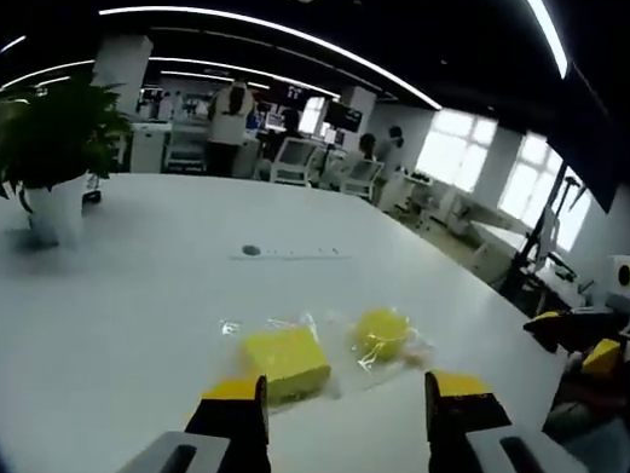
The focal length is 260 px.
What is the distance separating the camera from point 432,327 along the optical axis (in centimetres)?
43.4

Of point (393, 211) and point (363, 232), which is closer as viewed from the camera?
point (363, 232)

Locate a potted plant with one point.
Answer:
[52, 149]

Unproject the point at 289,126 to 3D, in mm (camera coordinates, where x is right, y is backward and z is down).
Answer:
(-318, -2771, -1270)

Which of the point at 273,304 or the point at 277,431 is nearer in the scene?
the point at 277,431

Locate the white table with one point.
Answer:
[100,330]

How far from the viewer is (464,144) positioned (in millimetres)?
4496

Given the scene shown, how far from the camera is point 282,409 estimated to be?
0.230 m

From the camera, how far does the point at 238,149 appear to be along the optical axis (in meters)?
2.779

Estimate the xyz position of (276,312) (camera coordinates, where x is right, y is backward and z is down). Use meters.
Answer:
(-0.061, -0.378, 0.115)

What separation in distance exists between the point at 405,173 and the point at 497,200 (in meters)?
1.884

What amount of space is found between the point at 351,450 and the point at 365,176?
318.4cm

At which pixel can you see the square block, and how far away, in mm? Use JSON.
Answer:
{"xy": [285, 362], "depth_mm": 250}

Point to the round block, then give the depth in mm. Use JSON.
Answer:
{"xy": [381, 330], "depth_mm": 336}

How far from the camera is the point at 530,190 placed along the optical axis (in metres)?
3.354

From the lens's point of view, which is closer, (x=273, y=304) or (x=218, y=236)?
(x=273, y=304)

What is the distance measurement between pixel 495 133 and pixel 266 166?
4.395 m

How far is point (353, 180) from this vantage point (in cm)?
314.9

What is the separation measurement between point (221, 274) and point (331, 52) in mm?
5446

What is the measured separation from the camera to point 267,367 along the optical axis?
0.781ft

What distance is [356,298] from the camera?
46.7cm
